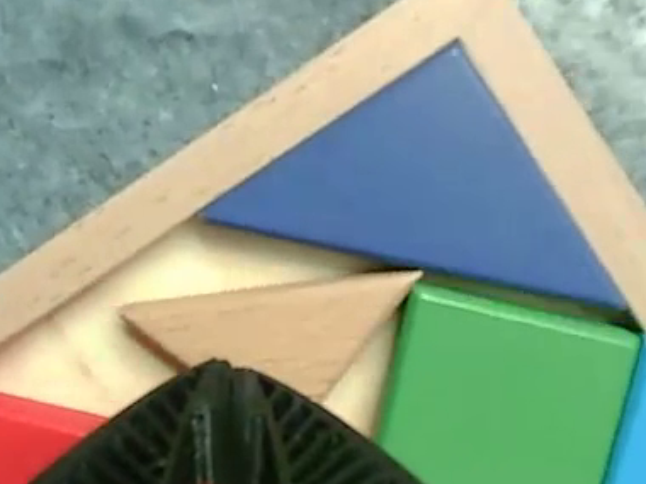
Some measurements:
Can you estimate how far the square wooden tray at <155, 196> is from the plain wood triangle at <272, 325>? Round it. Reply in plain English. About 1 inch, straight-line.
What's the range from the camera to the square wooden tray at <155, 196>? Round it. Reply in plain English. 5 inches, roughly.
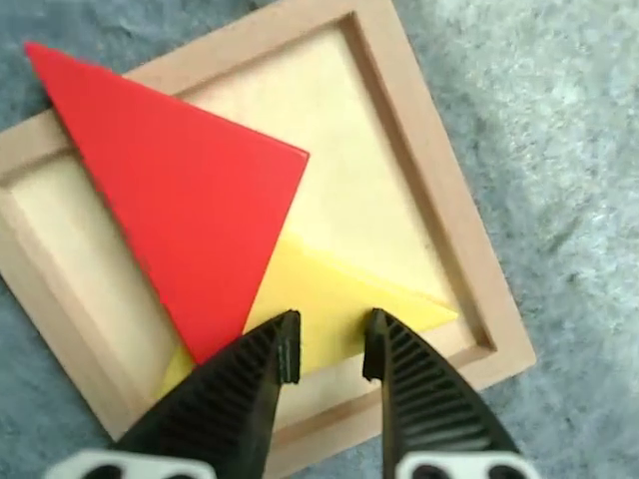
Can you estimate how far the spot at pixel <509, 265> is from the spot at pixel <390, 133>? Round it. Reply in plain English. About 2 inches, straight-line.
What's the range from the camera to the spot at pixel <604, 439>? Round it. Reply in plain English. 6 inches, roughly.
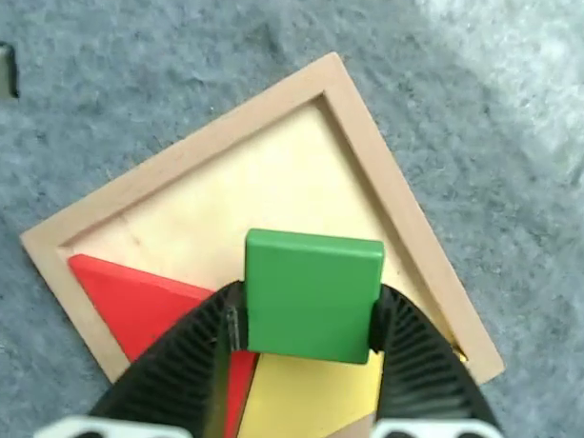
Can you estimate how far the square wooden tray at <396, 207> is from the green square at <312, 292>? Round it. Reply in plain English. About 2 inches, straight-line.
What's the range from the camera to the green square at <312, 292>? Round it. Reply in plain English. 4 inches, roughly.
